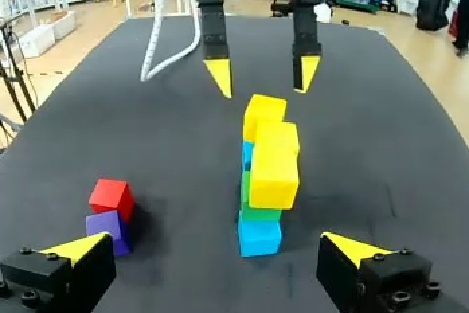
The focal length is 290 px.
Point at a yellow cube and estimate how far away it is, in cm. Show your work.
Location: (273, 168)
Edge pixels: (272, 207), (276, 150)
Size in the image = sqrt((276 - 272)**2 + (207 - 150)**2) = 57 px
Real size ~ 3.9 cm
Depth = focal length * real size / size in the image = 290 * 3.9 / 57 = 19.8 cm
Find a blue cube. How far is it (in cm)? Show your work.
Location: (258, 235)
Edge pixels: (239, 235), (281, 235)
Size in the image = 281 - 239 = 42 px
Real size ~ 3.2 cm
Depth = focal length * real size / size in the image = 290 * 3.2 / 42 = 22.1 cm
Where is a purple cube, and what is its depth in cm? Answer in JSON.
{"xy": [105, 222], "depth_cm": 21.4}
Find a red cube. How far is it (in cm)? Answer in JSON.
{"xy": [112, 195], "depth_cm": 23.6}
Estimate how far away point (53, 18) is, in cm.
270.1
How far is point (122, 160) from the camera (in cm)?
30.9
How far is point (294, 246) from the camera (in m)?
0.231
